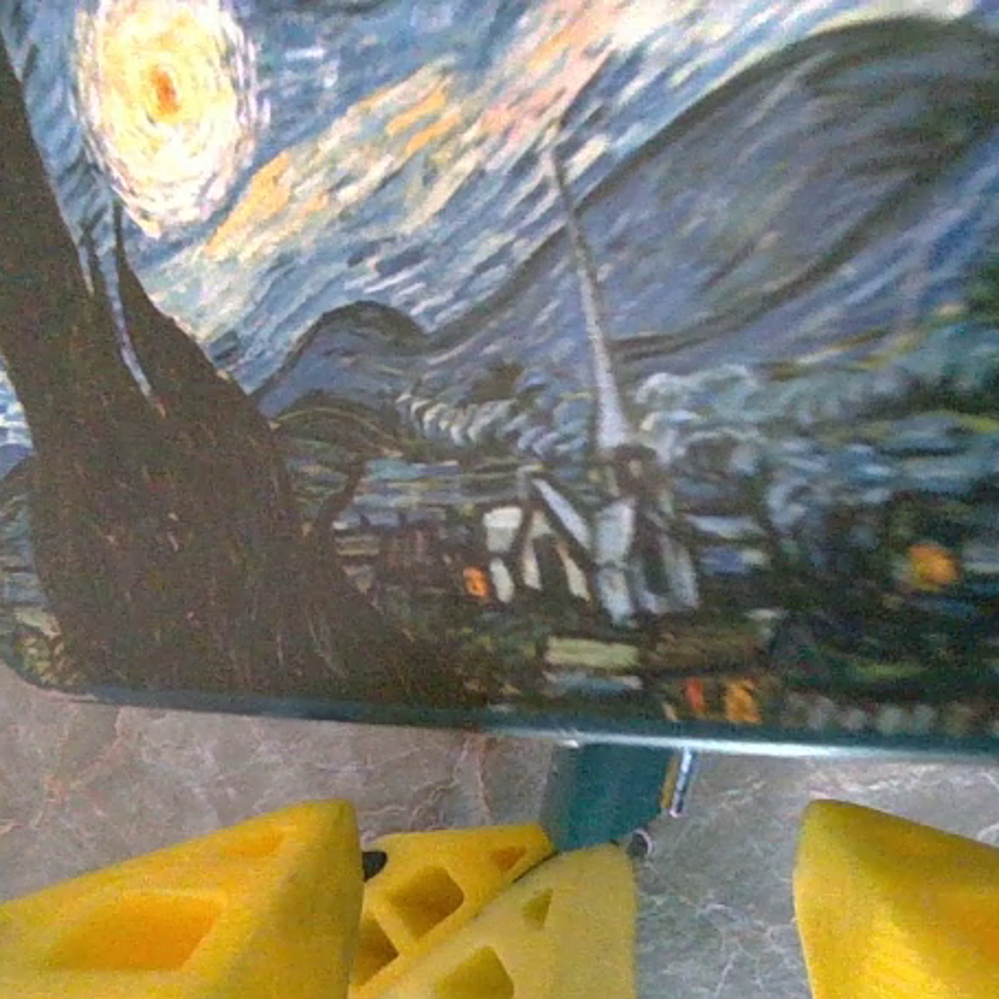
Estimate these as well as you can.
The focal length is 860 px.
Q1. Along the viewing direction, how far away is the padlock at pixel x=613, y=787 in meters?
A1. Approximately 0.127 m.

Q2. Is the robot's tool lined up with the padlock at pixel x=613, y=787, allowing 0.0082 m of error? Write 1 for yes and 0 for no.
A2. 0

